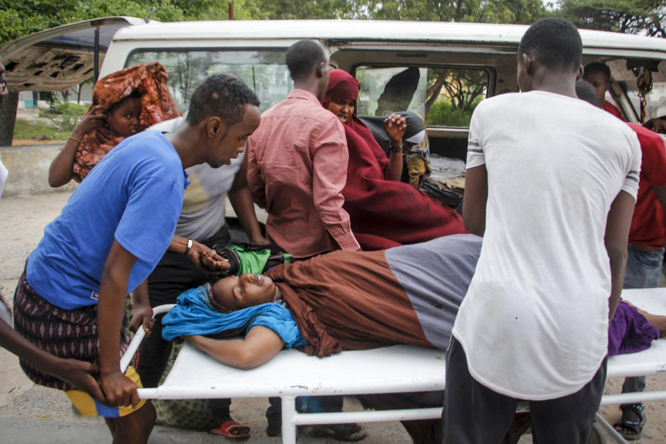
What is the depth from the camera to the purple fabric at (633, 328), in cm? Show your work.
Edges: (608, 331), (663, 332)
Physical span across the view: about 20.7 cm
Span in the image = sqrt((663 - 608)^2 + (332 - 331)^2) = 55 px
Focal length: about 510 px
Depth = focal length * physical span / span in the image = 510 * 20.7 / 55 = 191.9 cm
